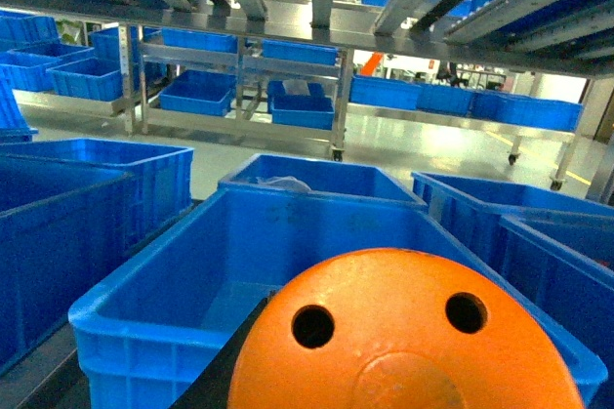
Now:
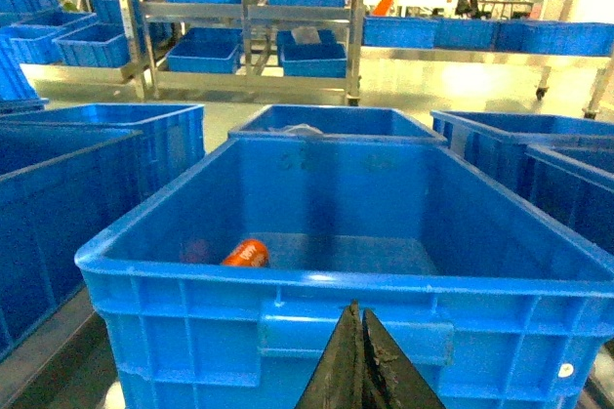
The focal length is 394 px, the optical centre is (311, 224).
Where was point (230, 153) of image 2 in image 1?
[220, 204]
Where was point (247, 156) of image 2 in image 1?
[236, 207]
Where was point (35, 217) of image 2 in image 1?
[18, 257]
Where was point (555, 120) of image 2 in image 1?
[527, 191]
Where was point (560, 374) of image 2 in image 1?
out of view
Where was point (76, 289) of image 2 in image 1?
[48, 331]
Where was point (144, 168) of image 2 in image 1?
[130, 209]
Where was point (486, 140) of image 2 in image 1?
[462, 206]
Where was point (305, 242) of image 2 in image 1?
hidden
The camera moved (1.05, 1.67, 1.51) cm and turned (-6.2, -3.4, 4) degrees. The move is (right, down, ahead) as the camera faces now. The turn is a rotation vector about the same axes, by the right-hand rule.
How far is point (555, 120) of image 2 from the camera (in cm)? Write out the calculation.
Match in image 1: (527, 191)
Lens distortion: small
Without the rotation = (527, 191) rotated by (6.2, 3.4, -4) degrees = (558, 129)
Shift in y = 129 - 120 = 9 px, too small to triangulate
Estimated depth ~ 100.5 cm
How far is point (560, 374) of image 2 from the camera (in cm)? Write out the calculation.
Match in image 1: out of view, so can't triangulate
Estimated depth ~ 22.9 cm
